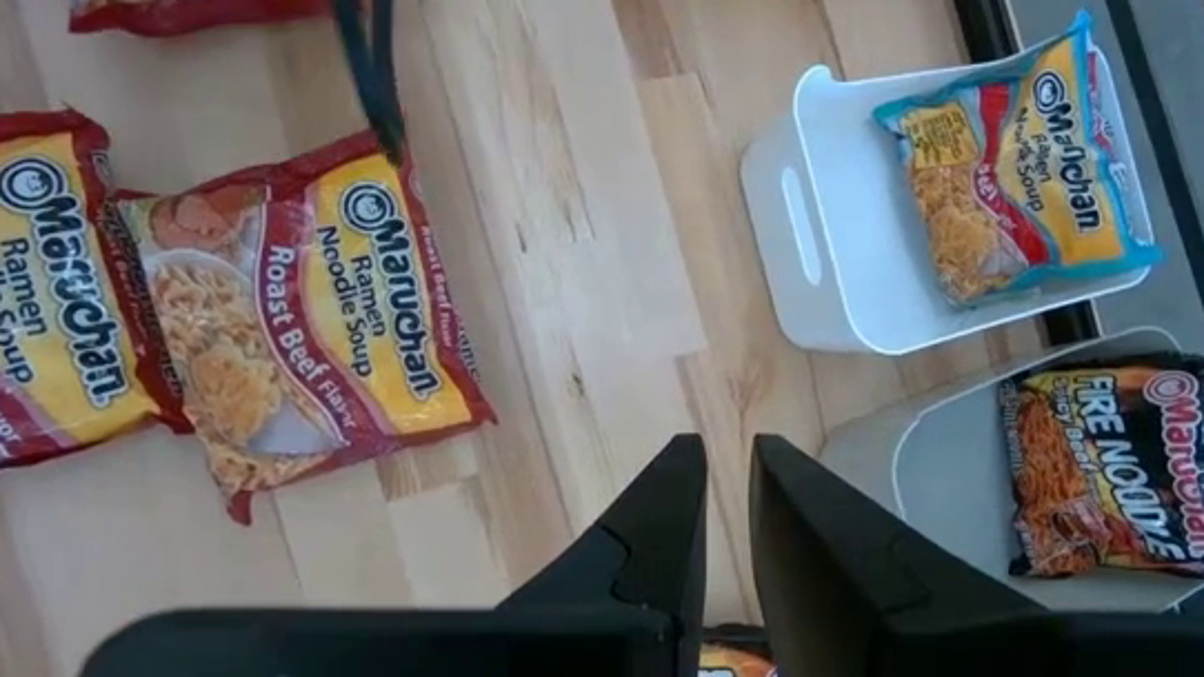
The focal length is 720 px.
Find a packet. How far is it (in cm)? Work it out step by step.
Position in the image: (1016, 172)
Edges: (982, 68), (1046, 281)
Size in pixels = √((1046 − 982)² + (281 − 68)²) = 222 px
Physical size ≈ 12.4 cm
Depth = focal length × physical size / size in pixels = 720 × 12.4 / 222 = 40.2 cm
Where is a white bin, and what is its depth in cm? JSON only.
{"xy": [798, 187], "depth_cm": 33.7}
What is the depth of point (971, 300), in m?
0.415
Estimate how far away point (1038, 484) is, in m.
0.411
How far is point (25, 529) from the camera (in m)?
0.287
